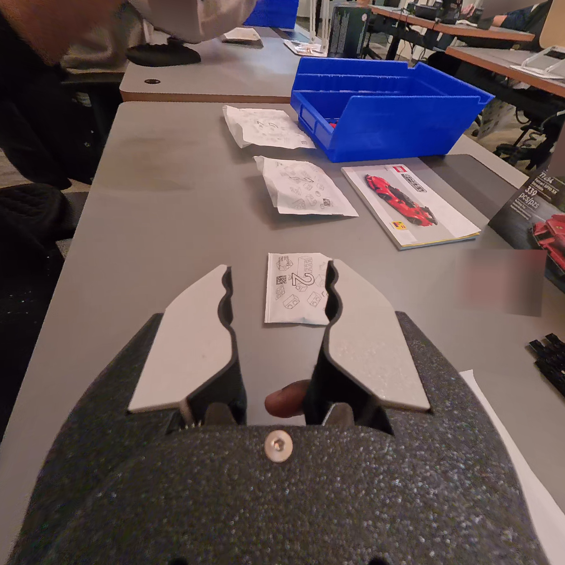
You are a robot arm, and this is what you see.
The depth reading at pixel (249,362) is 20.4 cm.
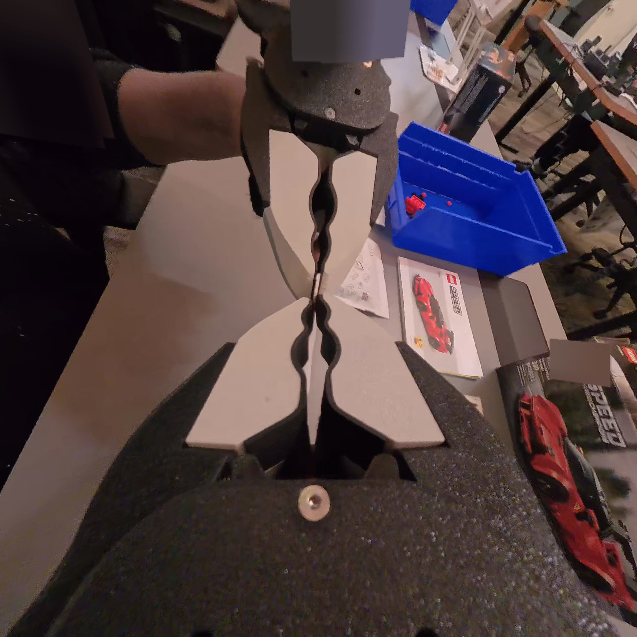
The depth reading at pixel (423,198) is 56.2 cm.
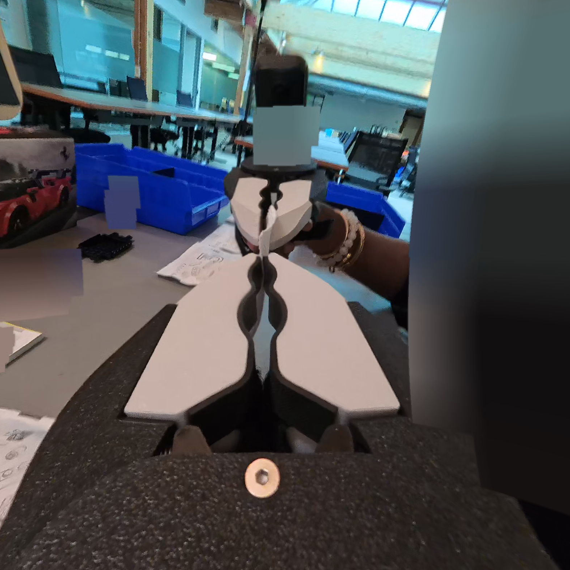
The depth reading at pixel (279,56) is 22.7 cm.
